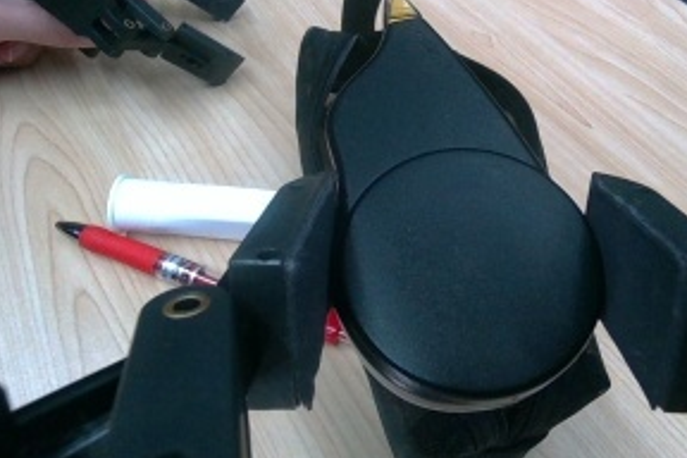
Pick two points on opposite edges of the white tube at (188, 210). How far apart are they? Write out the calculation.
Real size: about 2.3 cm
Opposite edges: (187, 234), (191, 184)
Size in the image = sqrt((191 - 187)^2 + (234 - 184)^2) = 50 px
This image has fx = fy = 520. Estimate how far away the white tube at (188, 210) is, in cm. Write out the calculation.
Depth = focal length * real size / size in the image = 520 * 2.3 / 50 = 23.9 cm
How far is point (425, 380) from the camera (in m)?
0.079
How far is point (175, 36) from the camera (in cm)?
27.6
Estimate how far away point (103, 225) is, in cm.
24.3
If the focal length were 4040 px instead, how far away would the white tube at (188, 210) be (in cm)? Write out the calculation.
Depth = focal length * real size / size in the image = 4040 * 2.3 / 50 = 185.8 cm
